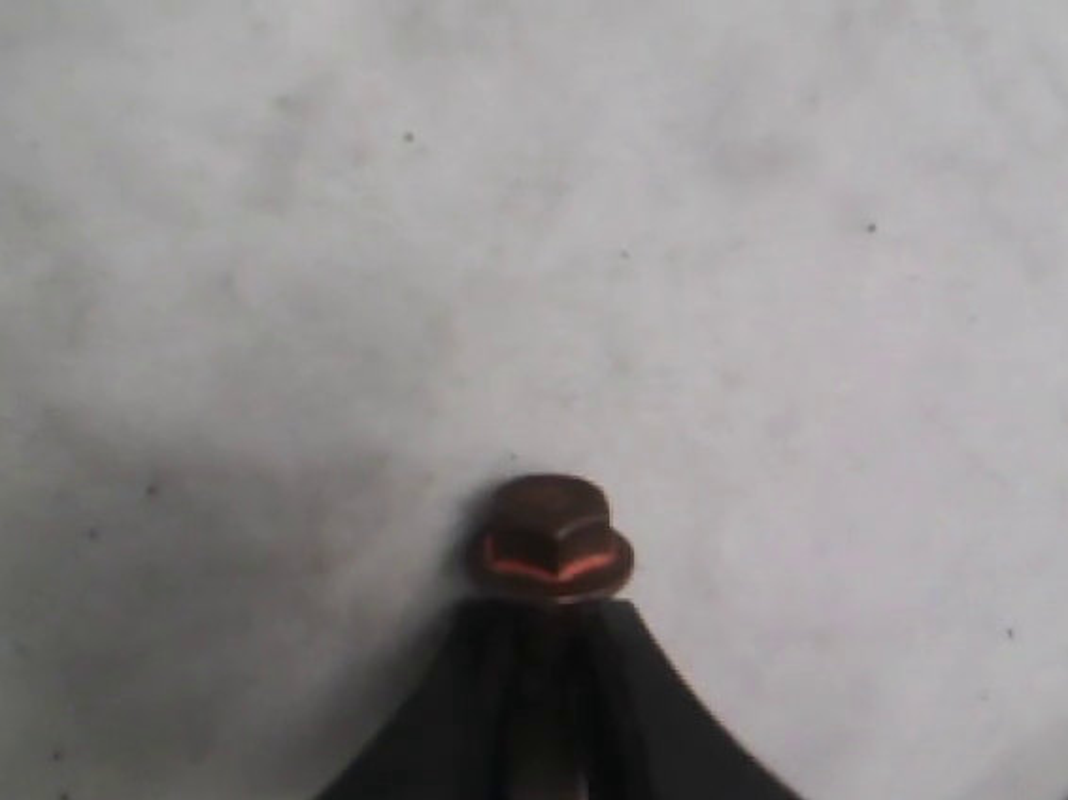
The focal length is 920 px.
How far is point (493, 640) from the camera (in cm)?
10.2
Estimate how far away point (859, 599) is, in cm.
14.8
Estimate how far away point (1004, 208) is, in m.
0.140
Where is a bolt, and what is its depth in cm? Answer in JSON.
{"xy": [553, 538], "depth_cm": 10.8}
